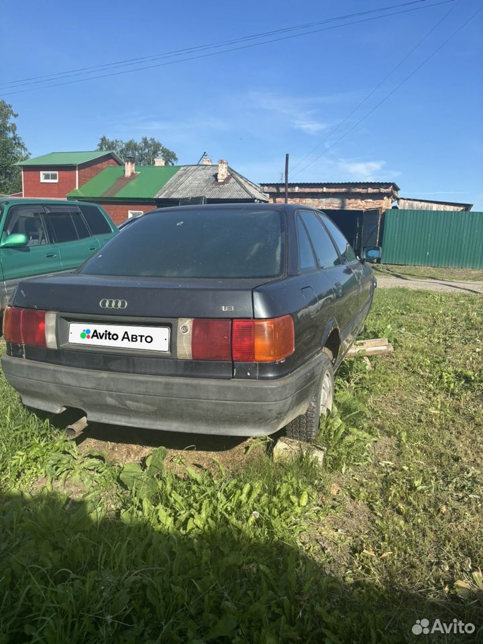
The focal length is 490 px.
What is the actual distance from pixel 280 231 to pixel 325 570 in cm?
193

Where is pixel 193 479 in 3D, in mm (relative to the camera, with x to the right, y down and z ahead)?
(-258, 847, 2635)

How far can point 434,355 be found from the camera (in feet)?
17.6

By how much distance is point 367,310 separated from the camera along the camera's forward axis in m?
5.87

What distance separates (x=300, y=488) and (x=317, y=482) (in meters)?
0.15

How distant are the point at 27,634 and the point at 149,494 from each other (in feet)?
2.93

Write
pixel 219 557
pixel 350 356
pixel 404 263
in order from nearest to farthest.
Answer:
1. pixel 219 557
2. pixel 350 356
3. pixel 404 263

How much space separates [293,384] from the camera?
2490mm

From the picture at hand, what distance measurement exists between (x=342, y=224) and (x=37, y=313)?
18475 millimetres

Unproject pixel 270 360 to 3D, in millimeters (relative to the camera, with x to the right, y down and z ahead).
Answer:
(139, 188, 2381)

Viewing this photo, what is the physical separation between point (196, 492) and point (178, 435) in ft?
2.62

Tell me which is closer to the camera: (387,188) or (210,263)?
(210,263)

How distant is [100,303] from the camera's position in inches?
101

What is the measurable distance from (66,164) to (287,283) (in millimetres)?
34521

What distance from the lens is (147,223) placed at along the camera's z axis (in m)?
3.56

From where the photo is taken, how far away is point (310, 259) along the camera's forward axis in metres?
3.38

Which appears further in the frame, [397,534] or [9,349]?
[9,349]

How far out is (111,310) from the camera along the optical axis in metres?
2.54

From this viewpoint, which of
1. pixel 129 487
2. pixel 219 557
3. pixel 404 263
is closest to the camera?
pixel 219 557

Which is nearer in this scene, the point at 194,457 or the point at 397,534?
the point at 397,534

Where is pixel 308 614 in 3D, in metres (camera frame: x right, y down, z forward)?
(0.24, 1.05, 1.75)

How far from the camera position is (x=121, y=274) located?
299cm

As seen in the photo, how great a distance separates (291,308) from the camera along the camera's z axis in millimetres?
2555
